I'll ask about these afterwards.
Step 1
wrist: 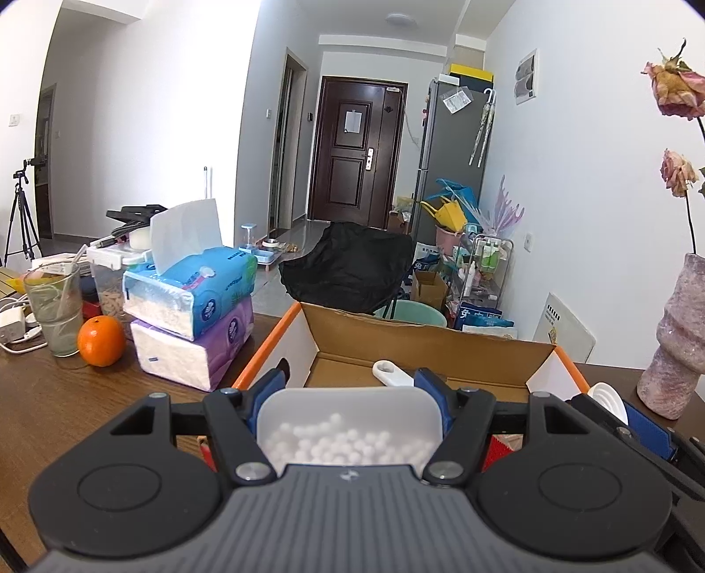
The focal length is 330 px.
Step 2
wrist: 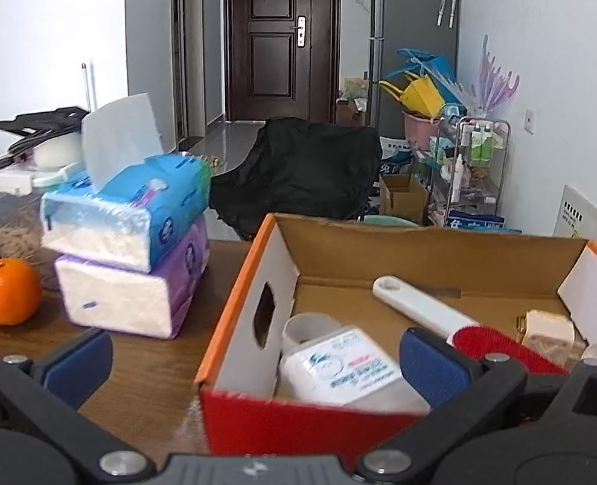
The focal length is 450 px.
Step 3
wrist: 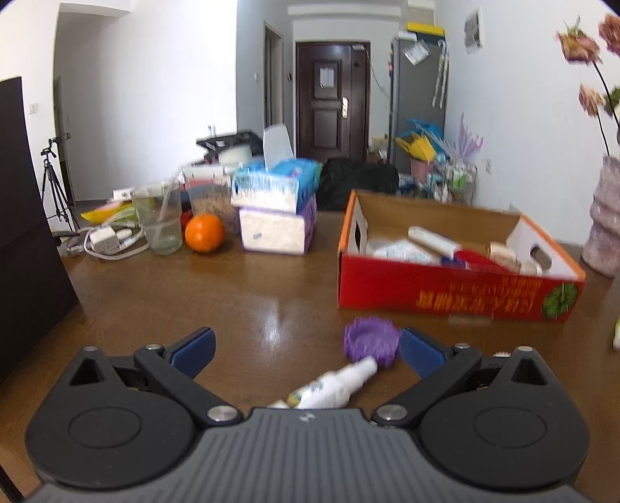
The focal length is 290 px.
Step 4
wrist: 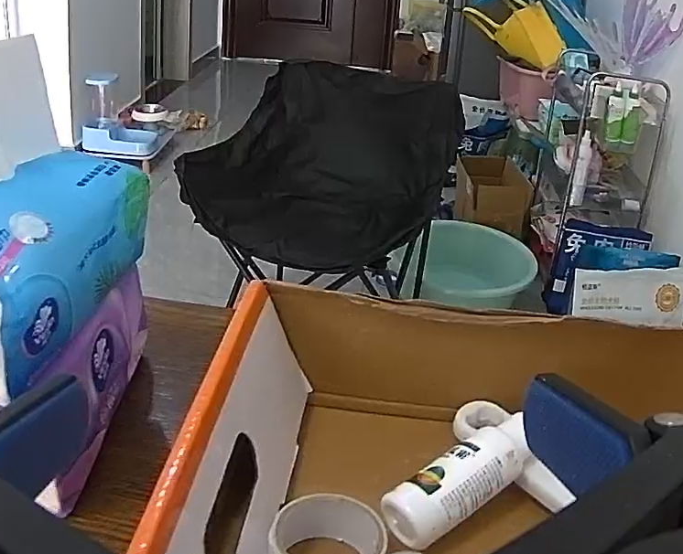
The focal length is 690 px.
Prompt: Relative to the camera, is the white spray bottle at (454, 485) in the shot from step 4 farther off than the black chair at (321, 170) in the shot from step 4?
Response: No

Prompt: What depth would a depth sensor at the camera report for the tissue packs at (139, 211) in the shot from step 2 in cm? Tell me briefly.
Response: 29.8 cm, roughly.

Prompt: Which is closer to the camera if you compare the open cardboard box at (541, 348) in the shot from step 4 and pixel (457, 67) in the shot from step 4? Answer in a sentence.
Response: Pretty sure it's the open cardboard box at (541, 348) in the shot from step 4.

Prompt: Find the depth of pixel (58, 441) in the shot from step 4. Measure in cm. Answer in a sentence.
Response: I'd estimate 11.8 cm.

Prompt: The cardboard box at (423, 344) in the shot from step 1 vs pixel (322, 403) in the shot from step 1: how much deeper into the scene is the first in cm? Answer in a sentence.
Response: I'd say 26.5 cm.

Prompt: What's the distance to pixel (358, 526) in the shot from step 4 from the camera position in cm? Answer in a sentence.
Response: It's about 25.7 cm away.

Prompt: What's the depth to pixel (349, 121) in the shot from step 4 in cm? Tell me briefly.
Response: 148.4 cm, roughly.

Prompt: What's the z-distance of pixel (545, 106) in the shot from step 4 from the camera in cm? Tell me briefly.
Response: 214.0 cm from the camera.

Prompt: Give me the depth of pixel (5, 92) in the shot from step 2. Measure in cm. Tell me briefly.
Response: Around 235.6 cm.

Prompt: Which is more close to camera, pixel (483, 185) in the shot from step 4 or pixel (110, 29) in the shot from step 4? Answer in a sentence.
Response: The nearer one is pixel (483, 185) in the shot from step 4.

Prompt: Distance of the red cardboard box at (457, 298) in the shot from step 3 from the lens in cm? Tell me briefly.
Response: About 27.8 cm from the camera.

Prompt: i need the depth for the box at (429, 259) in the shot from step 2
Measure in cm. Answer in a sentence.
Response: Its depth is about 40.5 cm.

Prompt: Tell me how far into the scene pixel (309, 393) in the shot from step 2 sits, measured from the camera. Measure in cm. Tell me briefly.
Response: Somewhere near 25.1 cm.

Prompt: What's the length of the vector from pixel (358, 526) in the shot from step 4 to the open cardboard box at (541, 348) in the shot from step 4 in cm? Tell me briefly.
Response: Approximately 12.3 cm.

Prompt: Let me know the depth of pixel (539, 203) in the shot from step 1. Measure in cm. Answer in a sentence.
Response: It's about 142.6 cm away.

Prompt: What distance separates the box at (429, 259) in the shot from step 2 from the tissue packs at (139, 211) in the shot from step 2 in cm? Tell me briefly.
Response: Roughly 25.6 cm in a straight line.

